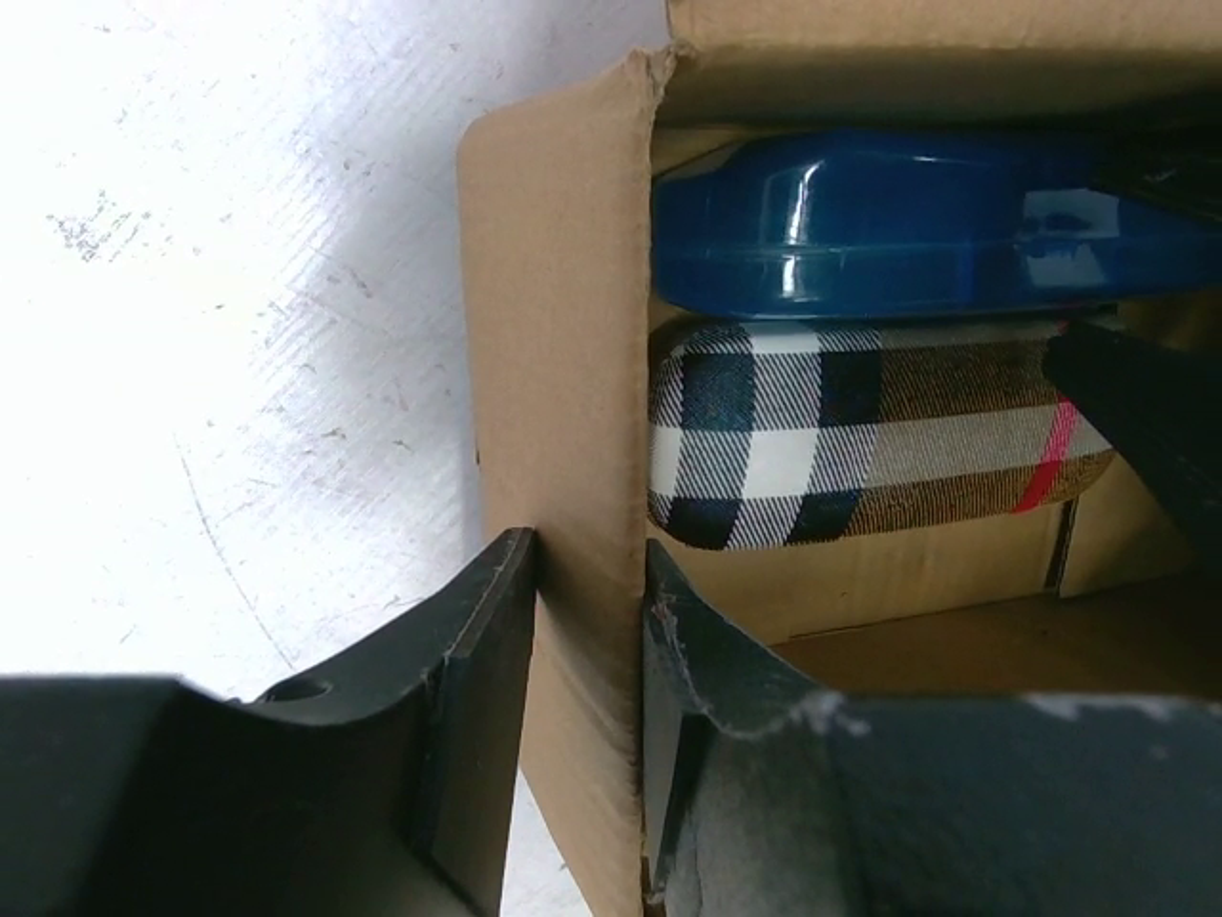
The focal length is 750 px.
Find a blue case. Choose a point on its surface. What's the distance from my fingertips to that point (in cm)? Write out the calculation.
Where the fingertips would meet: at (581, 553), depth ≈ 14.9 cm
Blue case: at (879, 218), depth ≈ 15.6 cm
Forward = object depth - fingertip depth = 15.6 - 14.9 = 0.7 cm
Right of the fingertips ≈ 6.2 cm
Down from the fingertips ≈ -6.9 cm
Straight-line distance = sqrt(forward^2 + right^2 + down^2) = sqrt(0.7^2 + 6.2^2 + (-6.9)^2) = 9.3 cm
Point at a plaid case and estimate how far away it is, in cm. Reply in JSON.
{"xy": [841, 432], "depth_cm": 18.3}
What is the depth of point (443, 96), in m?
0.174
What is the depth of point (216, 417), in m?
0.183
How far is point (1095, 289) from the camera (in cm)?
17.4
